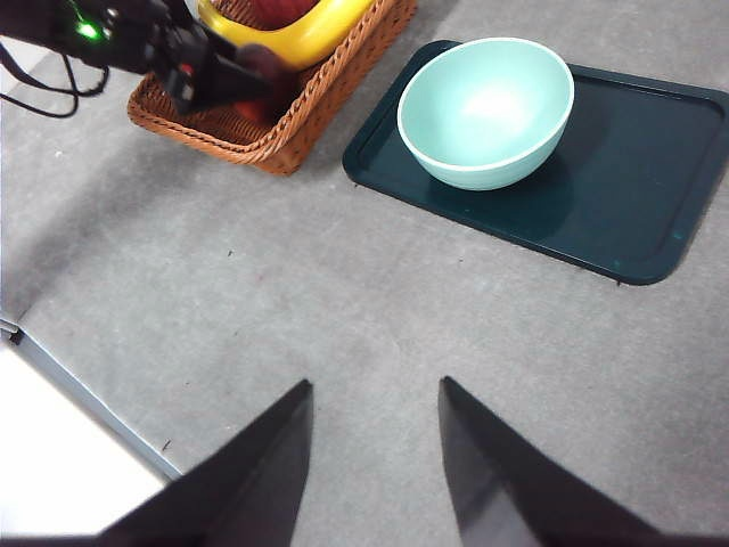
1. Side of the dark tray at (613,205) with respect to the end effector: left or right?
right
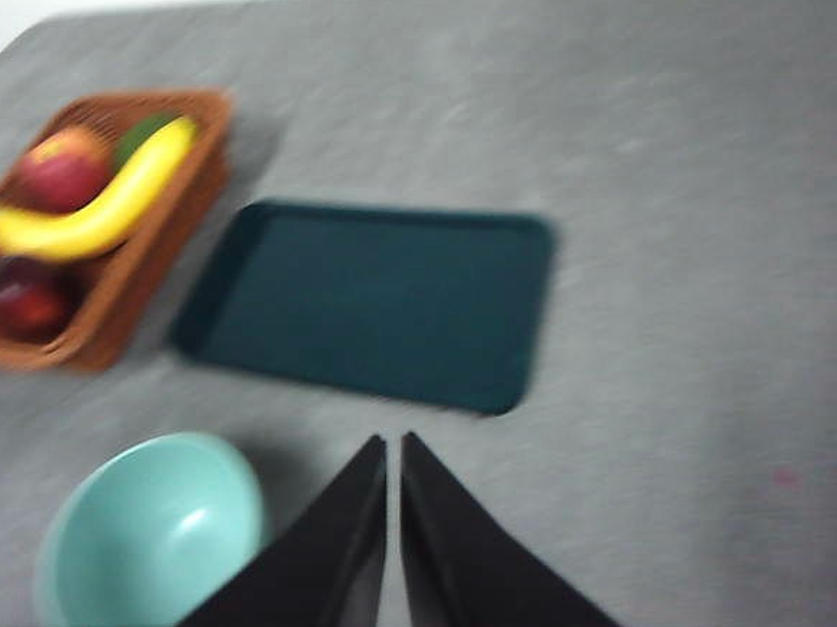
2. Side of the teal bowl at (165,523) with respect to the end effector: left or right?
left
